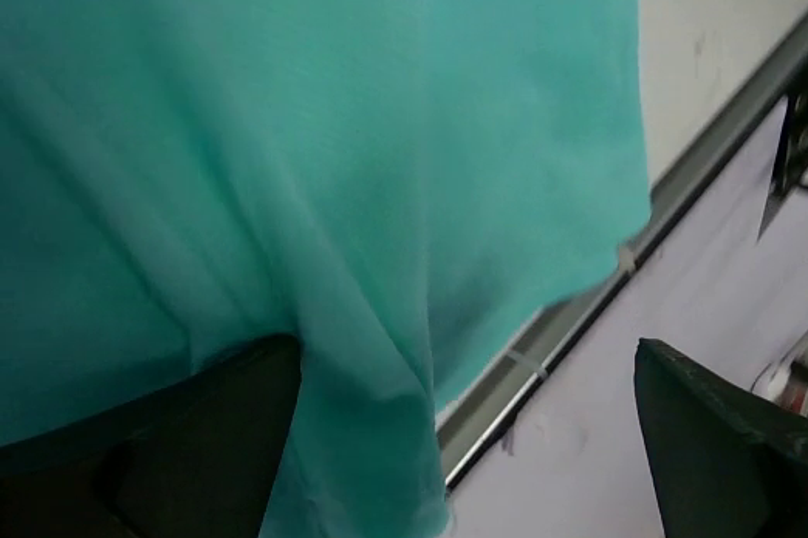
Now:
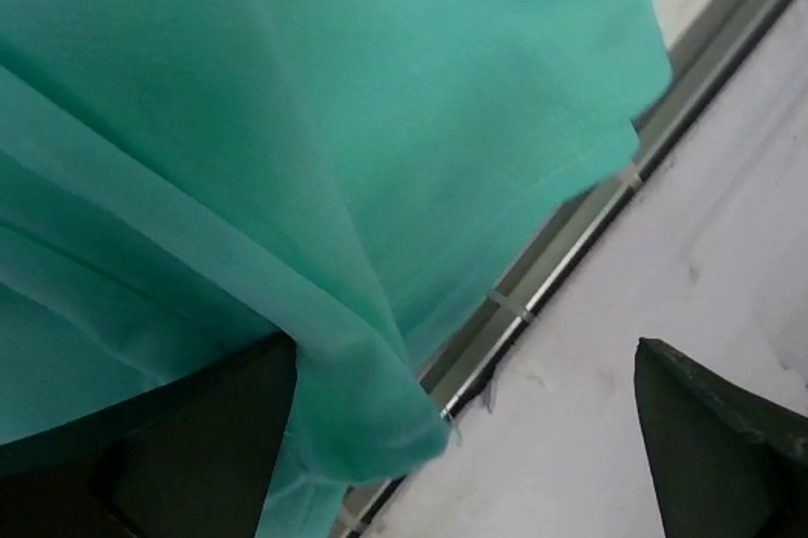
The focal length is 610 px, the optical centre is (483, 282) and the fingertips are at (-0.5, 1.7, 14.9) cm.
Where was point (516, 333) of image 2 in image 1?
[533, 387]
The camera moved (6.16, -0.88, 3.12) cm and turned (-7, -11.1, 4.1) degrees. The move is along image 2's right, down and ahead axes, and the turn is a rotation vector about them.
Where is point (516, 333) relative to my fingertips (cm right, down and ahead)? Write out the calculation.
In image 1: (533, 387)
Lens distortion: small
Without the rotation = (533, 387) rotated by (7, 11.1, -4.1) degrees = (659, 306)
Parallax in x = 659 - 516 = 143 px
Pixels from centre = 659 - 483 = 176 px
Depth = (focal length × move right - pixels from centre × move ahead) / parallax = (610 × 6.16 - 176 × 3.12) / 143 = (3757.6 - 549.12) / 143 = 3208.48 / 143 = 22.4 cm
Right of the camera = (x - centre x) × depth / focal length = (516 - 483) × 22.4 / 610 = 1.2 cm
Down from the camera = (y - centre y) × depth / focal length = (333 - 282) × 22.4 / 610 = 1.9 cm
From the fingertips = (right, down, depth) - fingertips = (1.2, 1.9, 22.4) - (-0.5, 1.7, 14.9) = (1.7, 0.2, 7.5) cm
Would closing now pinch that exact spot? no
